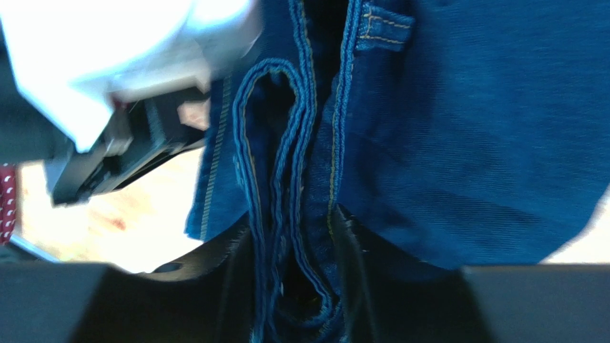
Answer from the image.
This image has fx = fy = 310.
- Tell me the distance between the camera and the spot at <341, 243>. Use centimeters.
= 11
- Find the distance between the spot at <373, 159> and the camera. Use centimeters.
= 17
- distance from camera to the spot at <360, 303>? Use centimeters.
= 8
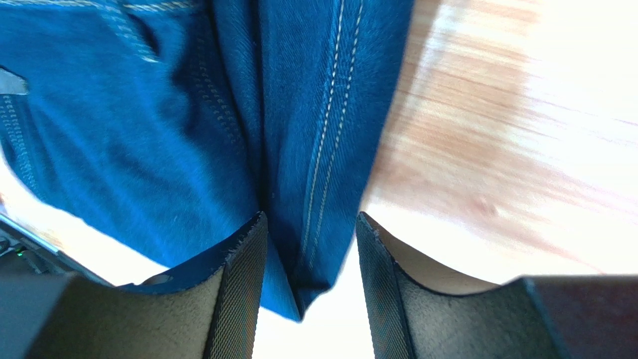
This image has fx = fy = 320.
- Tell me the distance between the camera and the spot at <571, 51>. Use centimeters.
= 10
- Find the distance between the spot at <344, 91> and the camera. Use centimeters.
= 14
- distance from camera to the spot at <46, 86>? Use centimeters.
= 21
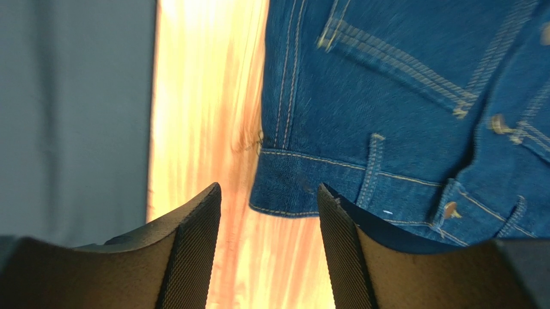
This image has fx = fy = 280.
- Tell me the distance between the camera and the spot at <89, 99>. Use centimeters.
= 16
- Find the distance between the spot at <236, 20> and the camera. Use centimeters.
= 16
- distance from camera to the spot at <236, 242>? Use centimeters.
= 22
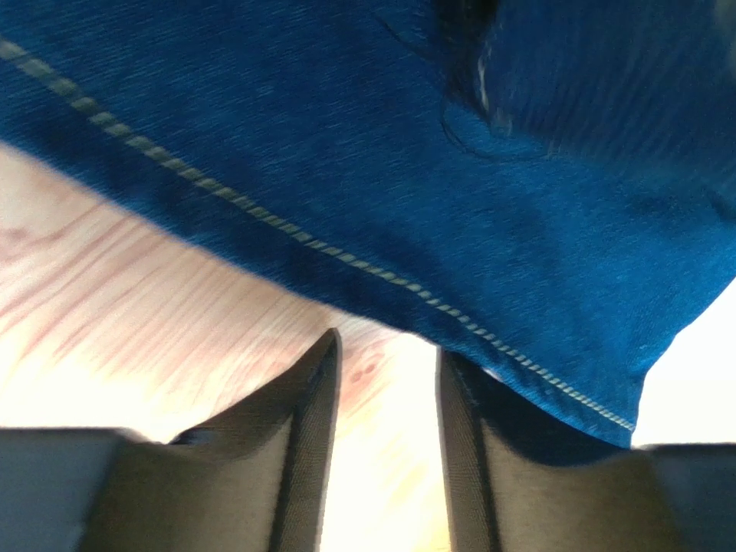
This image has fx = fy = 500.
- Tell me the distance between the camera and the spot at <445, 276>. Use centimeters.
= 15
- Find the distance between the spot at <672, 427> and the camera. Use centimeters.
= 24
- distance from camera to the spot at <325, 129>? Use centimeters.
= 12
